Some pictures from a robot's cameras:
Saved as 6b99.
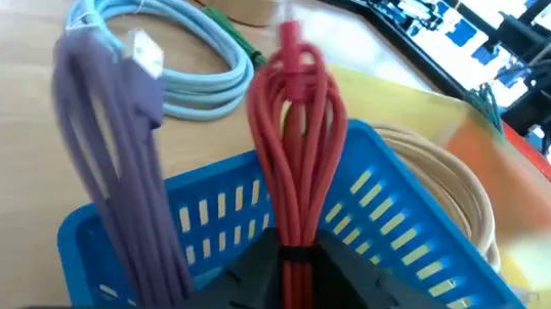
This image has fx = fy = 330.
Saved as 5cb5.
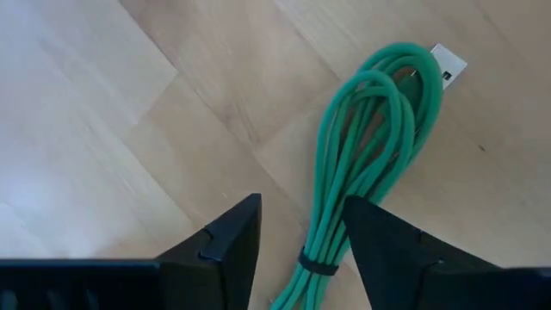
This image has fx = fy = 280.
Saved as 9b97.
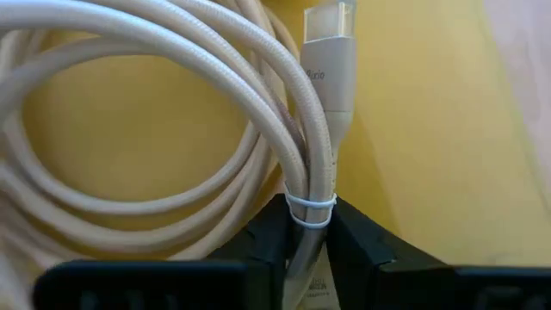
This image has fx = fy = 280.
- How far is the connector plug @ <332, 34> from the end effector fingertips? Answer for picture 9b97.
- approx 6.2 cm
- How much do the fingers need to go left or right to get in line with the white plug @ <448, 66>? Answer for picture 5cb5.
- For the white plug @ <448, 66>: 4.0 cm to the right.
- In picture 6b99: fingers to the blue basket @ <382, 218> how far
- Around 5.0 cm, I'd say.
